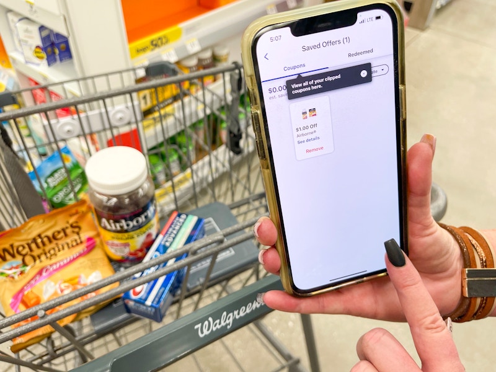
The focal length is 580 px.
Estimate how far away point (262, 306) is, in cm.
33.4
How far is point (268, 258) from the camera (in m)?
0.33
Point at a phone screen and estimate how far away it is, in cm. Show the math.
Position in the image: (335, 141)
Edges: (330, 15), (337, 283)
Size in the image = √((337 - 330)² + (283 - 15)²) = 268 px
Actual size ≈ 14.7 cm
Depth = focal length · actual size / size in the image = 580 · 14.7 / 268 = 31.8 cm
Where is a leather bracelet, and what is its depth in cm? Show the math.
Position in the image: (466, 264)
Edges: (452, 227), (461, 315)
Size in the image = √((461 - 452)² + (315 - 227)²) = 88 px
Actual size ≈ 5.6 cm
Depth = focal length · actual size / size in the image = 580 · 5.6 / 88 = 36.9 cm
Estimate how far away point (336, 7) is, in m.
0.30
